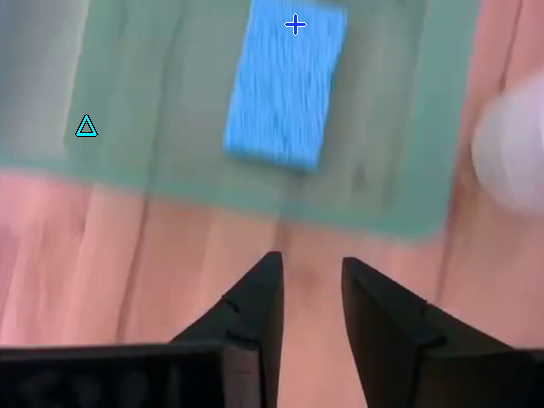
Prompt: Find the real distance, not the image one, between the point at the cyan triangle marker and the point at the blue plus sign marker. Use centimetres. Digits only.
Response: 15.3

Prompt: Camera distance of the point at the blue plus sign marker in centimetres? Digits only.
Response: 22.9

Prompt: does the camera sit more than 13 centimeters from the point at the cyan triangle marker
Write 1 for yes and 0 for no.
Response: 1

